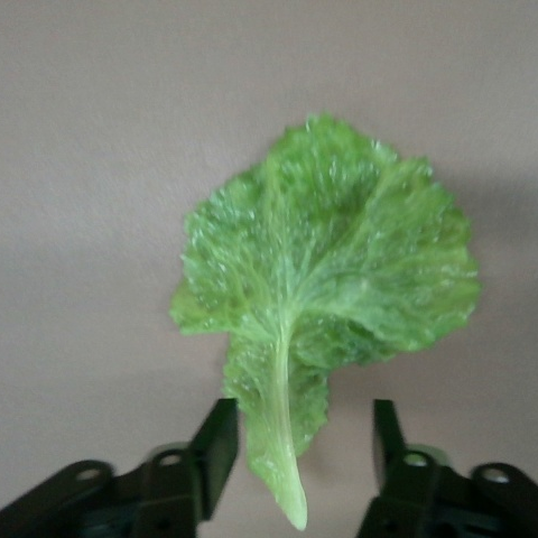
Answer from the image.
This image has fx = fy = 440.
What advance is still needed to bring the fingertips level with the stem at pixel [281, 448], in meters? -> Estimated 0.03 m.
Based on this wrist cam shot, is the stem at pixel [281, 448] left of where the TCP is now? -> Yes.
